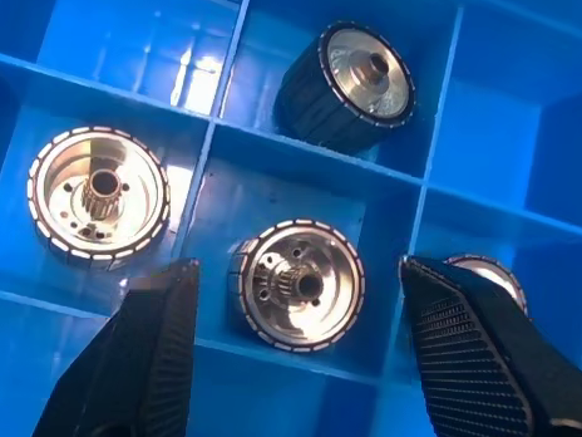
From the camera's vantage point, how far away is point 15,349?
13.7 cm

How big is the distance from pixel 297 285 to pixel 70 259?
0.210ft

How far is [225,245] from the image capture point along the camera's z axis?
15.7cm

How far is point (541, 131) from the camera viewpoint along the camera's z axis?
19.2 cm

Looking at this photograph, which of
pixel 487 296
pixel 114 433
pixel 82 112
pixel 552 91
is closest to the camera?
pixel 114 433

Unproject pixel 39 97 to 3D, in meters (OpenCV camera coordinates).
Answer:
(-0.071, -0.034, 0.133)

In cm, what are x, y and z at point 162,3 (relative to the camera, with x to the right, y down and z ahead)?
(-4.3, -7.1, 16.0)

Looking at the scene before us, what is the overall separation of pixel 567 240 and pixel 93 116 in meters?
0.148

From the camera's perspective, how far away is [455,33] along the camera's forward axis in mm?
148

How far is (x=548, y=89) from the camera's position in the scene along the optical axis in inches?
7.18

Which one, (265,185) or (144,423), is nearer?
(144,423)

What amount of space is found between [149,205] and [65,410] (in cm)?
7.9

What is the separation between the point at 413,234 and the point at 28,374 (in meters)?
0.118

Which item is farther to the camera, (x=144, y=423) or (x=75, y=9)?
(x=75, y=9)

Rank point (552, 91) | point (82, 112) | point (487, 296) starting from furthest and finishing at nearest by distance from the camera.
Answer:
point (552, 91) > point (82, 112) > point (487, 296)

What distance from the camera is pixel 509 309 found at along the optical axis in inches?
3.25

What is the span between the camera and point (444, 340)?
8.9cm

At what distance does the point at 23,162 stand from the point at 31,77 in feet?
0.116

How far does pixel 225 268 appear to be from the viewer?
15.7 centimetres

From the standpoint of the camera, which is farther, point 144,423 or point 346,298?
point 346,298

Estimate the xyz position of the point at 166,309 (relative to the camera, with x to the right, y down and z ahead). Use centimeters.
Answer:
(-2.1, 1.5, 8.1)

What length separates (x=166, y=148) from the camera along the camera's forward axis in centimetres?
15.1

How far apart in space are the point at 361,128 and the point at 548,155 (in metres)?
0.081
